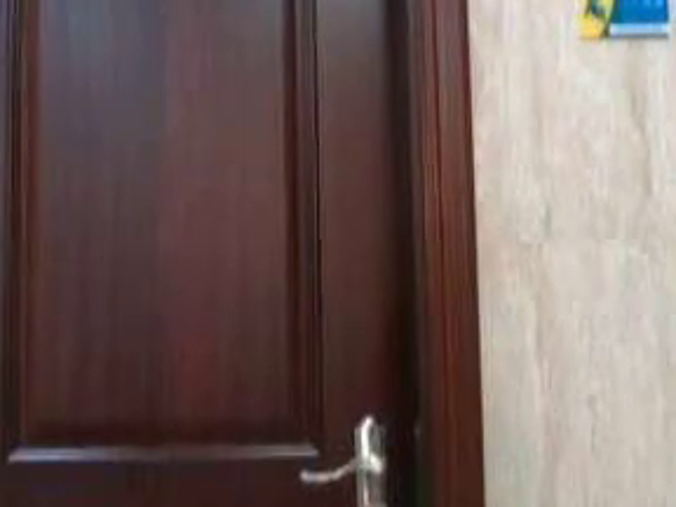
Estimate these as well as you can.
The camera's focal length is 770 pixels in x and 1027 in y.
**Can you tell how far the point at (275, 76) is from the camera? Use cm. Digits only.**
114.5

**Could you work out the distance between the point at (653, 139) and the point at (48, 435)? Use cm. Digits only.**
87.7

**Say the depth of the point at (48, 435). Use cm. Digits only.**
101.1

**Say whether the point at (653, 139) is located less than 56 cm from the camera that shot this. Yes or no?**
No

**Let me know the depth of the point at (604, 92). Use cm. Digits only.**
111.1

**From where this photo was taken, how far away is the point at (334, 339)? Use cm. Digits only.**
109.9

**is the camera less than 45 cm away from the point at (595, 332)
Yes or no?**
No

